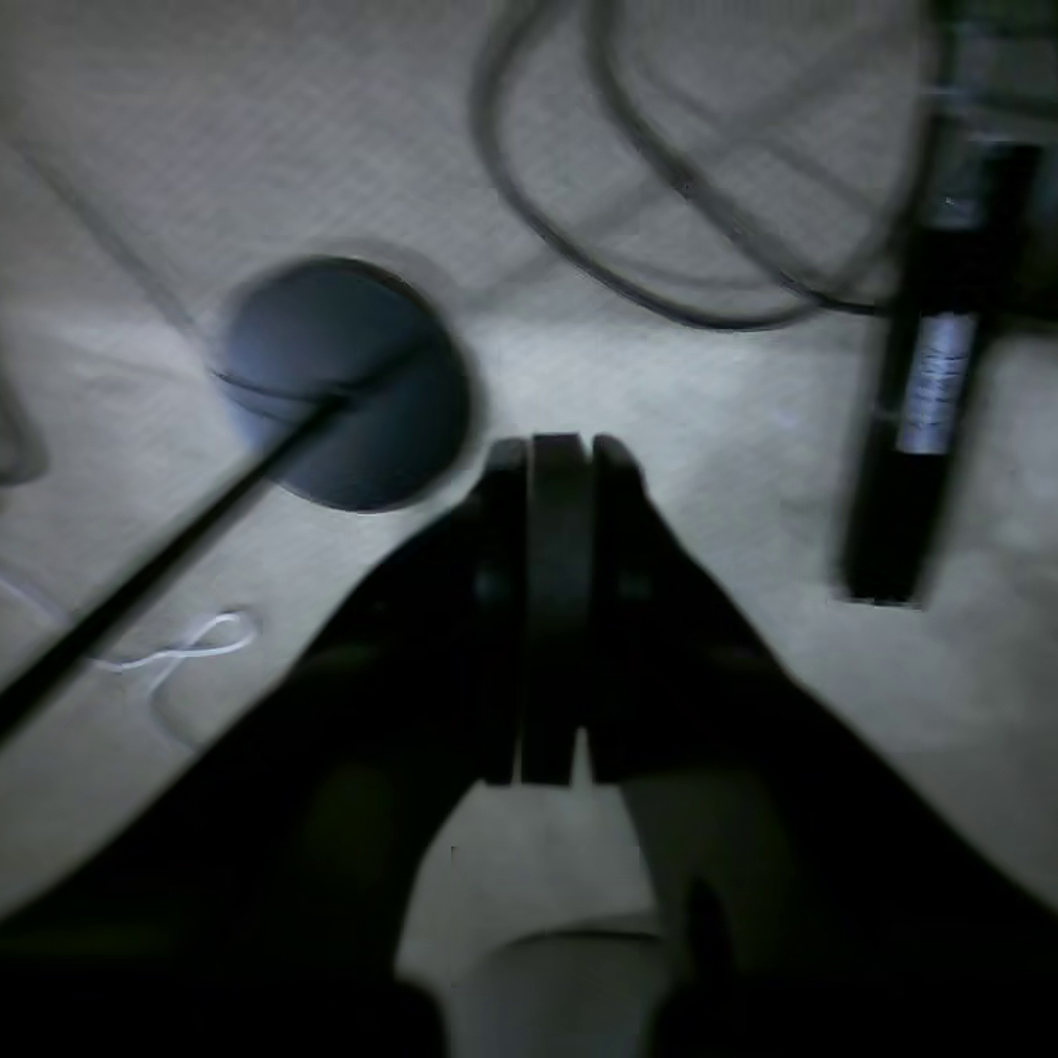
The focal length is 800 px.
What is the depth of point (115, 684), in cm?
110.2
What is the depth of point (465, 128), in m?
0.624
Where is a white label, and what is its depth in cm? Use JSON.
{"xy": [939, 365], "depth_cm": 62.2}
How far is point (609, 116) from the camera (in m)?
0.597
